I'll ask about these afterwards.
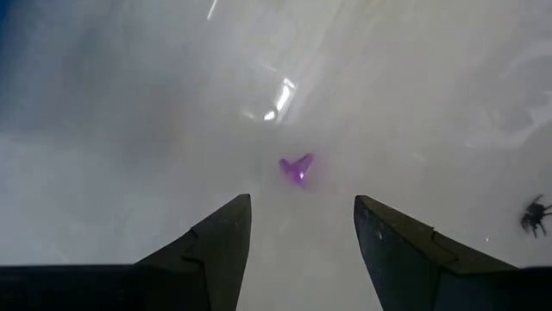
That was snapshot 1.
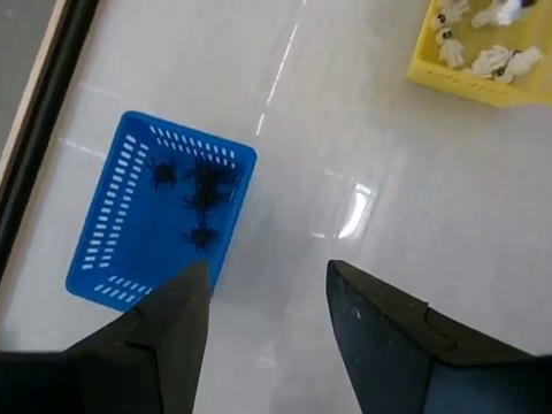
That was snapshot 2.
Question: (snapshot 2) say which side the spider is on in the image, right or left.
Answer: left

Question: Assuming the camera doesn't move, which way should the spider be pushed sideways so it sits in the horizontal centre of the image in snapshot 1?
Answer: left

